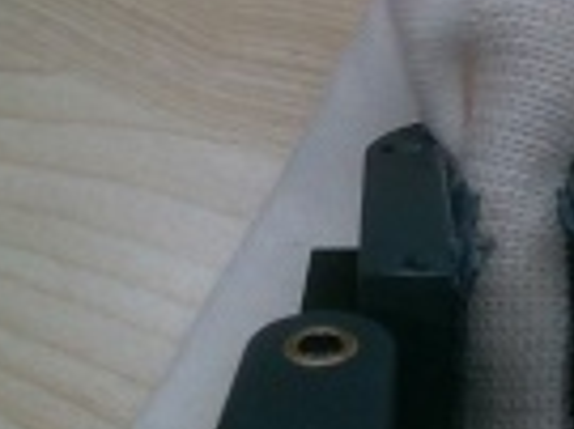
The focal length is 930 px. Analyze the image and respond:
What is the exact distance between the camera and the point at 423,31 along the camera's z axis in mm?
100

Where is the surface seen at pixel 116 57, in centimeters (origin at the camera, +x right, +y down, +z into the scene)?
(-3.1, -3.0, 17.9)

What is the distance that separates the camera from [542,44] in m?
0.094

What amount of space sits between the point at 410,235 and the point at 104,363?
0.260ft

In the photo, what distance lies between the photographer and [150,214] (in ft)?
0.523

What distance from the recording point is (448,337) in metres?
0.077

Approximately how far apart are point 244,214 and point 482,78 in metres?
0.067

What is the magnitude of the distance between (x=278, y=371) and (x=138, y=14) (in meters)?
0.126

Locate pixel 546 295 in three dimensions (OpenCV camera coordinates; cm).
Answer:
(2.5, 0.8, 8.8)

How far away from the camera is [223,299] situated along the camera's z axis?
13.4cm

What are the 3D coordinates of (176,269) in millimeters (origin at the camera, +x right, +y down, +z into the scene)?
(-17, 9, 153)

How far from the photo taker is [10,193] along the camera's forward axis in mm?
169

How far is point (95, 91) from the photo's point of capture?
176mm

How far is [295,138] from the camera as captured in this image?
0.159 meters

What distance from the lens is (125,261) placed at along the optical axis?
156 mm
